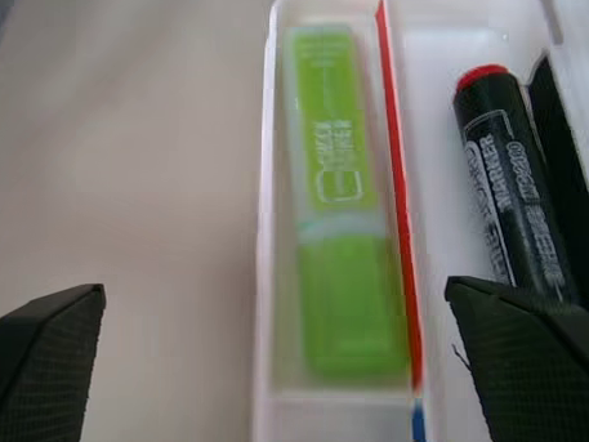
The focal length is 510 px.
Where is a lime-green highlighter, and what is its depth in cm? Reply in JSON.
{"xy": [353, 321], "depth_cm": 13.9}
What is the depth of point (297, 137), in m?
0.165
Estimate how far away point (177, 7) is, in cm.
21.8
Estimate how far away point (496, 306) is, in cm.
8.4
